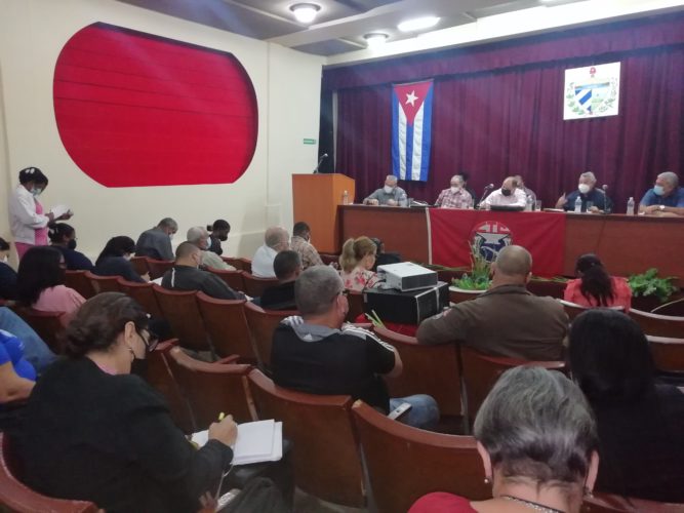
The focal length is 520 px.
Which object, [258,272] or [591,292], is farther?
[258,272]

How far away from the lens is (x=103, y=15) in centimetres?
585

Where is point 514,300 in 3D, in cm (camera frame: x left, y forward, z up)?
(-74, 223, -19)

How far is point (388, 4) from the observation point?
6246 millimetres

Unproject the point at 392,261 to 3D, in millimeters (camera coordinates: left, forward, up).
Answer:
(-419, 4336, -39)

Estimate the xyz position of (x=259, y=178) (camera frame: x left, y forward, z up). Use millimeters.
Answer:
(1260, 7977, 1205)

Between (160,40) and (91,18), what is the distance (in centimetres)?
92

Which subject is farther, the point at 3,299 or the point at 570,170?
the point at 570,170

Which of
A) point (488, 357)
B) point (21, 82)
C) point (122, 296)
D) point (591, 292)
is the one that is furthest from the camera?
point (21, 82)

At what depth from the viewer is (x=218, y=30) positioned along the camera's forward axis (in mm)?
7145

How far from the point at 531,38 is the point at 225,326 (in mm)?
6177

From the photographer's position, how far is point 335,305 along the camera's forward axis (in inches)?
77.5

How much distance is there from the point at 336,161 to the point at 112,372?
8493mm

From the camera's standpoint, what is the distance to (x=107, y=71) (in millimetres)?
5988

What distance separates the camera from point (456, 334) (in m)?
2.21

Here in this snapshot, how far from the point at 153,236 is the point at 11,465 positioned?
441 centimetres

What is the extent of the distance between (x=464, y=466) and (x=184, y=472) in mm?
671

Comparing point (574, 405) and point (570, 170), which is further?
point (570, 170)

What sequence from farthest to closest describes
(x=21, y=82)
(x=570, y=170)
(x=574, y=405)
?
(x=570, y=170) → (x=21, y=82) → (x=574, y=405)

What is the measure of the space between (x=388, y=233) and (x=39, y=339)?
15.0 feet

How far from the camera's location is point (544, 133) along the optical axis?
291 inches

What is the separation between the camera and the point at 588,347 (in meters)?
1.36

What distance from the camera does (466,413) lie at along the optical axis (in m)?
2.23
